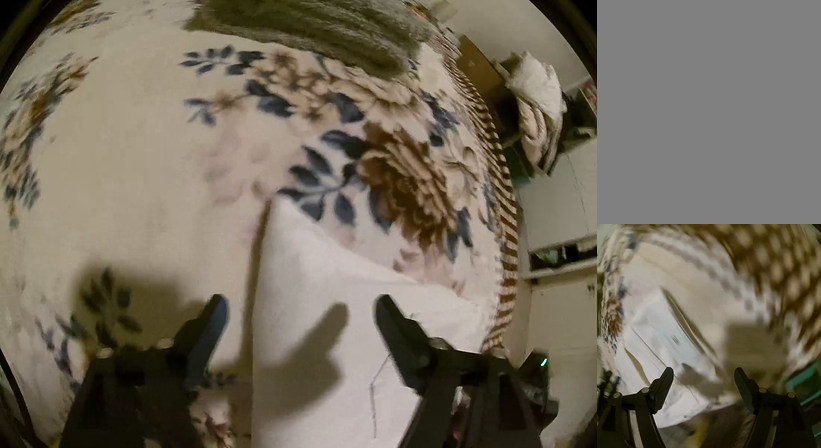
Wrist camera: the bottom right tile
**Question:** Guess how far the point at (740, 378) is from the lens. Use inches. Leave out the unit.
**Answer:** 3.4

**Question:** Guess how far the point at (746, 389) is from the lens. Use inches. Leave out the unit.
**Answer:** 2.8

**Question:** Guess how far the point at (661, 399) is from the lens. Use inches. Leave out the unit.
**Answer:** 2.7

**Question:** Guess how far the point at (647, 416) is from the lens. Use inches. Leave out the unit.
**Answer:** 1.6

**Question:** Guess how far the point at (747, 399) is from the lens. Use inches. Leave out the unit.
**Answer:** 2.6

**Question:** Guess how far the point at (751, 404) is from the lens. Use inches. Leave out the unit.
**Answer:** 2.3

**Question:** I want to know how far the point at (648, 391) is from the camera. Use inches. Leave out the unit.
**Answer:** 2.5

